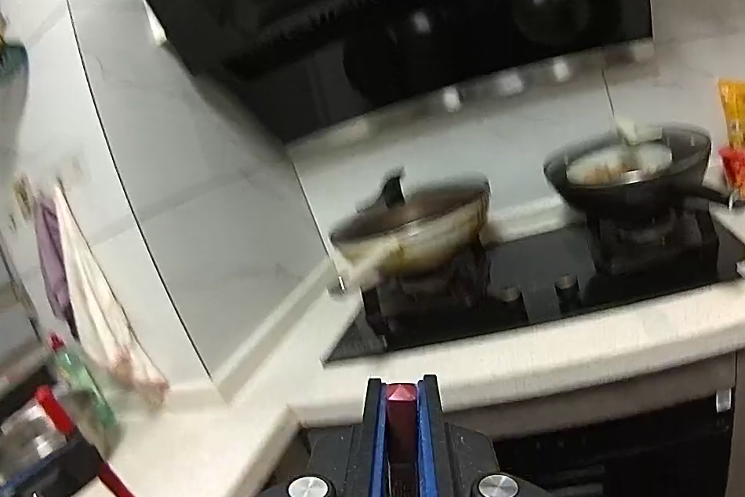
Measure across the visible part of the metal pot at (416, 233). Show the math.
Real size: about 29.7 cm
Opposite edges: (331, 242), (488, 201)
Apparent size = sqrt((488 - 331)^2 + (242 - 201)^2) = 162 px
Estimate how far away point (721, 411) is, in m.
0.59
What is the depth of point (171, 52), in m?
0.82
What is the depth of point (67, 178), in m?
0.69
